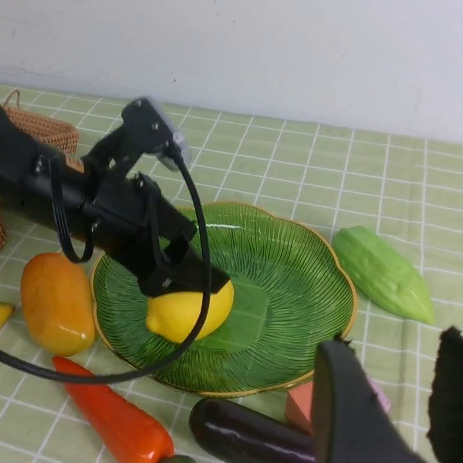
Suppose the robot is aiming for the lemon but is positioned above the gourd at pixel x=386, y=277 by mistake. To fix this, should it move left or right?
left
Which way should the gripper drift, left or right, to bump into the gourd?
right
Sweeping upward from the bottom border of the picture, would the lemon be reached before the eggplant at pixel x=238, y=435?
no
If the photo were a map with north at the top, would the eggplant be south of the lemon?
yes
